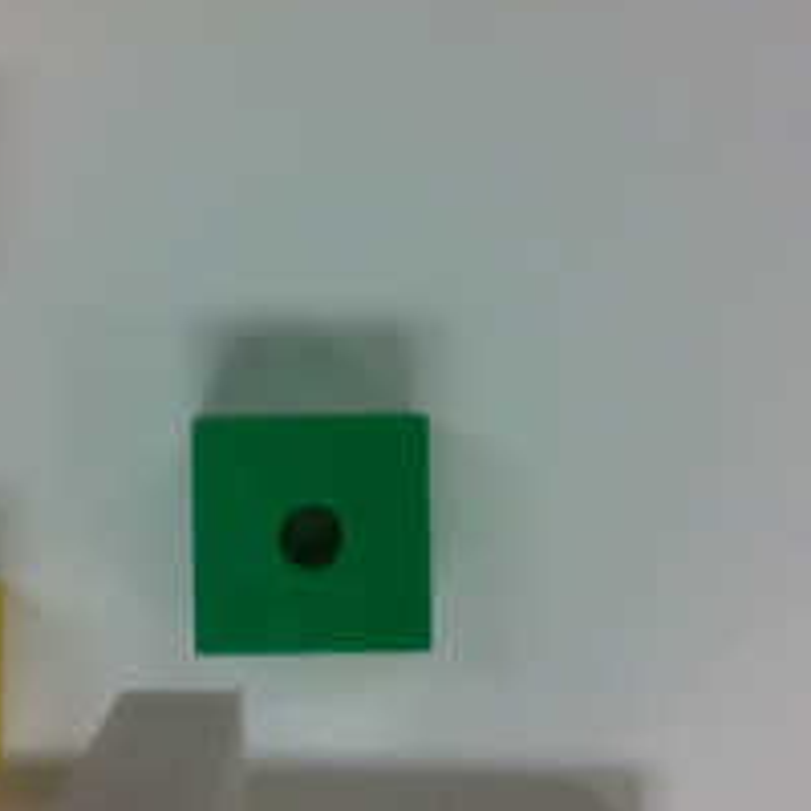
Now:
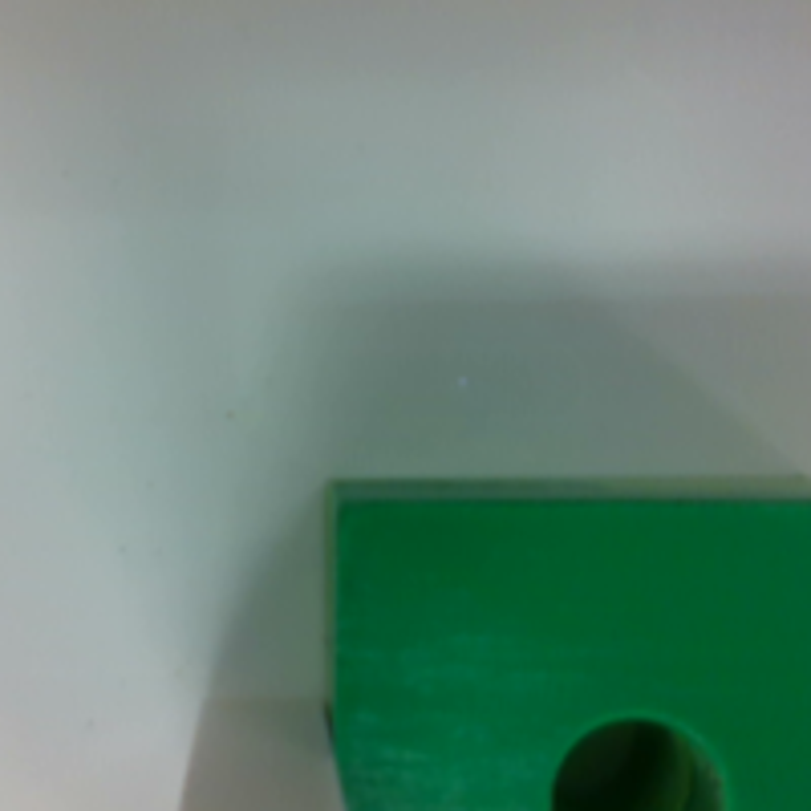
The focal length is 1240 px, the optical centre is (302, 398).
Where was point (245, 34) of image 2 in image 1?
[164, 221]
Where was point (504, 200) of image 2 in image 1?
[279, 293]
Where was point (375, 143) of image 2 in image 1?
[222, 268]
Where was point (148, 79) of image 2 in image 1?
[121, 240]
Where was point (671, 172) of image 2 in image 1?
[352, 280]
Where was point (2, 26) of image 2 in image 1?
[57, 218]
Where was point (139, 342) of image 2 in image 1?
[118, 356]
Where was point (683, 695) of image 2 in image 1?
[329, 493]
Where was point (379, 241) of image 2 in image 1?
[224, 311]
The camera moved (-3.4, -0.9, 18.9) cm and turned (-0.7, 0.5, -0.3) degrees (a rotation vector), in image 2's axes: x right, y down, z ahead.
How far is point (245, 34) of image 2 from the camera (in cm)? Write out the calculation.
Same point in image 1: (164, 221)
Lens distortion: small
Without the rotation = (164, 221) rotated by (0.7, -0.5, 0.3) degrees = (154, 205)
Shift in y = 205 - 34 = 171 px
Pixels from centre = 205 - 398 = -193 px
Depth = (focal length · move down - pixels from centre · move ahead) / shift = (1240 · (-0.9) - (-193) · 18.9) / 171 = (-1116 - (-3647.7)) / 171 = 2531.7 / 171 = 14.8 cm
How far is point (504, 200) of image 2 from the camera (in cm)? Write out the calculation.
Same point in image 1: (279, 293)
Lens distortion: small
Without the rotation = (279, 293) rotated by (0.7, -0.5, 0.3) degrees = (269, 278)
Shift in x = 269 - 504 = -235 px
Pixels from centre = 269 - 302 = -33 px
Depth = (focal length · move right - pixels from centre · move ahead) / shift = (1240 · (-3.4) - (-33) · 18.9) / (-235) = (-4216 - (-623.7)) / (-235) = -3592.3 / (-235) = 15.3 cm
